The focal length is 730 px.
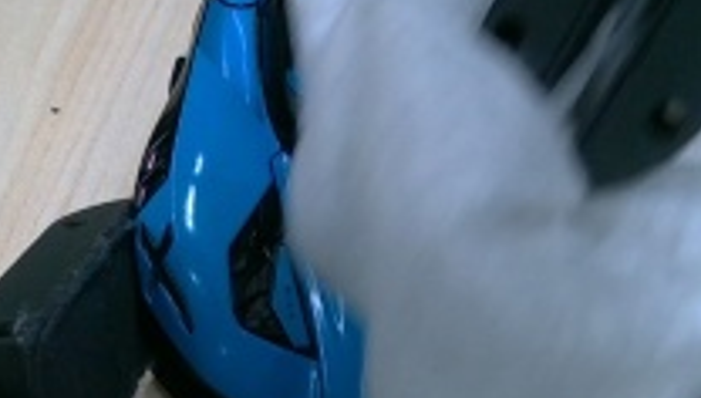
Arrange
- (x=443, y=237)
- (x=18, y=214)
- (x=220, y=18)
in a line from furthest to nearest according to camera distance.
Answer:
(x=18, y=214)
(x=220, y=18)
(x=443, y=237)

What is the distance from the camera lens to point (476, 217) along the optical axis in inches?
2.01

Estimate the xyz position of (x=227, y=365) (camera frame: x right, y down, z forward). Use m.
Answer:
(-0.014, 0.019, 0.082)

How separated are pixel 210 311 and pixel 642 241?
4.6 cm

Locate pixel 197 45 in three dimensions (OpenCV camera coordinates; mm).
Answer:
(-20, -20, 94)

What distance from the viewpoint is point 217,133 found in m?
0.089

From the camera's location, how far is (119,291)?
81 millimetres

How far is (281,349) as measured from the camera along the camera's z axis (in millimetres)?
81

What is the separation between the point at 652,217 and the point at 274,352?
42 millimetres

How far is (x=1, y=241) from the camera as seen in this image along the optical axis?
118mm

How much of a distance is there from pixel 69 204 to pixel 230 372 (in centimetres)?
5.5

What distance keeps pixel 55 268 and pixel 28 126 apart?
6.5cm

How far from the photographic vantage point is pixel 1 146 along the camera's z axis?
0.126 metres

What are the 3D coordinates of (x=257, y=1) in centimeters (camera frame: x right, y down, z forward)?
(-1.2, -2.6, 9.7)

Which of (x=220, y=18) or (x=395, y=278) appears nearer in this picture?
(x=395, y=278)

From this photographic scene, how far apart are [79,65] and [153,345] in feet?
0.221

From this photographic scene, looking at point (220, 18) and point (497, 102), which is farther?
point (220, 18)

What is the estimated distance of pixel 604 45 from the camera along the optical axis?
0.225 feet

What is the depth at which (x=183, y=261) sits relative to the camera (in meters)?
0.083

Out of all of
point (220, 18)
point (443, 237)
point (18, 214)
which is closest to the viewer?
point (443, 237)

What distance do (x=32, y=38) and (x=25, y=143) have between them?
2.4 cm

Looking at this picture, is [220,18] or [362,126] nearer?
[362,126]

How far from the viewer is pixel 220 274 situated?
0.083m
